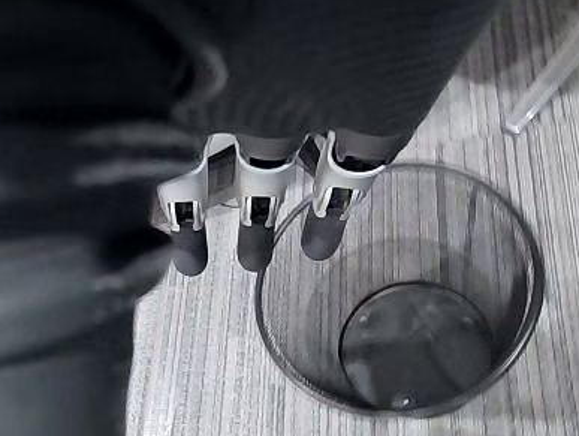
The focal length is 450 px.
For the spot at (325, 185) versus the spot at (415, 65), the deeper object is the spot at (325, 185).
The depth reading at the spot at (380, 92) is 0.070 m.
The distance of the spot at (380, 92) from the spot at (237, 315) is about 0.611 m.
